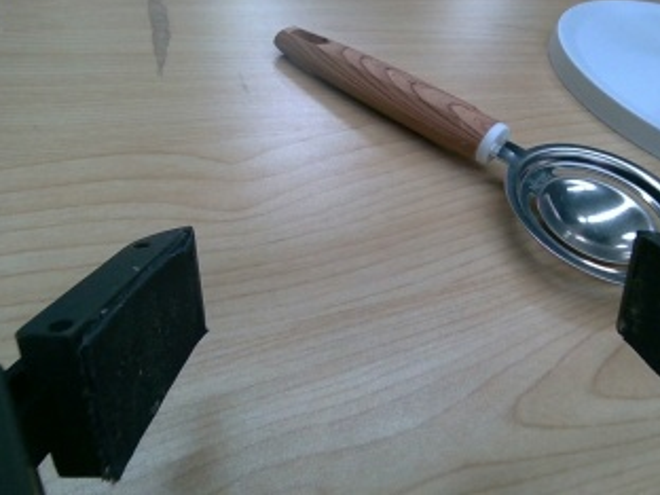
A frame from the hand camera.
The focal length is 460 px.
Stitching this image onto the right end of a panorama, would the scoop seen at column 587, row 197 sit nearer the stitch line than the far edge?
No.

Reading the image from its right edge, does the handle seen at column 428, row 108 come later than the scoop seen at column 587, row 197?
Yes.

